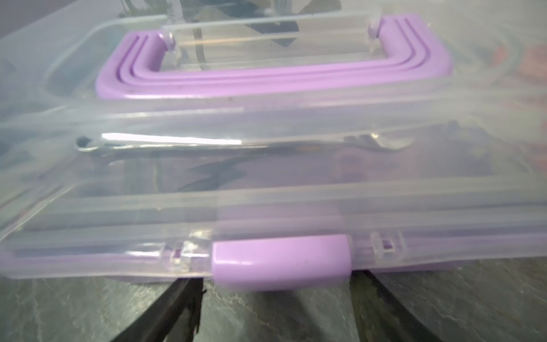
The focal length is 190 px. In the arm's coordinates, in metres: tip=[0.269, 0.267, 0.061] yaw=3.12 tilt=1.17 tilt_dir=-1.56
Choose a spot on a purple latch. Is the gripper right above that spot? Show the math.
Purple latch: pixel (283, 262)
Where the gripper would land: (274, 276)
Error right in the picture ≈ 0.005 m
Error up in the picture ≈ -0.004 m
Picture right, in the arm's axes = (cos(yaw), sin(yaw)) = (cos(3.12), sin(3.12)) = (-1.000, 0.022)
Picture up, in the arm's axes = (-sin(yaw), cos(yaw)) = (-0.022, -1.000)
Move = error right * picture right + error up * picture up = 0.005 * (-1.000, 0.022) + (-0.004) * (-0.022, -1.000) = (-0.005, 0.004) m
New position = tip + move = (0.269, 0.267) + (-0.005, 0.004) = (0.264, 0.271) m
Length of the move = sqrt((-0.005)^2 + 0.004^2) = 0.006 m
Lined up (within 0.02 m)? 0.006 < 0.02, so yes
